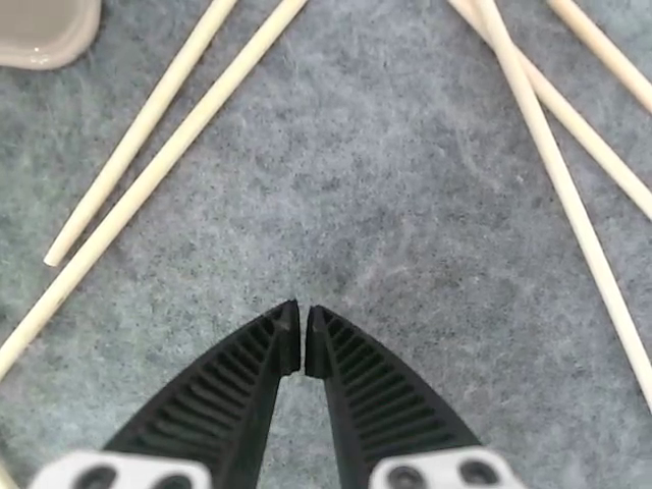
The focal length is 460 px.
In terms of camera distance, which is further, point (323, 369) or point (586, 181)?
point (586, 181)

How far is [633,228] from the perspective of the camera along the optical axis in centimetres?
16.0

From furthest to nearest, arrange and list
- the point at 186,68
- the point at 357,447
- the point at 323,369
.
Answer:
1. the point at 186,68
2. the point at 323,369
3. the point at 357,447

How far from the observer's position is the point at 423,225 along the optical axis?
155mm

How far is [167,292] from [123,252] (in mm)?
19

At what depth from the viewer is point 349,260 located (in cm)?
15.3

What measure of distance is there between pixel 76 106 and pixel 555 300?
0.17 meters

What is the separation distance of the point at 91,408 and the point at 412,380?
10.7cm

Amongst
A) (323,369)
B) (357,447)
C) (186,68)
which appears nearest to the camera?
(357,447)

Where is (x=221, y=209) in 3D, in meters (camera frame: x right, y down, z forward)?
(-0.033, -0.010, 0.151)

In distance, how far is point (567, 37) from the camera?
0.517 feet

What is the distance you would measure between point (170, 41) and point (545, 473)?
189mm

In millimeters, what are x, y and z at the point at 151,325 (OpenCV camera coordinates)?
(-55, 28, 149)

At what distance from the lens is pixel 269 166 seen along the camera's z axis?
0.15 meters

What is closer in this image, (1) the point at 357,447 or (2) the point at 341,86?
(1) the point at 357,447

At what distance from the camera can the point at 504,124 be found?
156 millimetres

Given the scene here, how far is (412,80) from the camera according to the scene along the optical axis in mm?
154

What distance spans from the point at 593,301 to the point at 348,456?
0.12m

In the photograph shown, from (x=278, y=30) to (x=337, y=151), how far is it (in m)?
0.04

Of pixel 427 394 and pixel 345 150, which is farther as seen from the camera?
pixel 345 150

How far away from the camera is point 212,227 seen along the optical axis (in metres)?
0.15

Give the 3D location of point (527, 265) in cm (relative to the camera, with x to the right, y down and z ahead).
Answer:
(6.9, 0.9, 15.7)

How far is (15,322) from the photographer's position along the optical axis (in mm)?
147
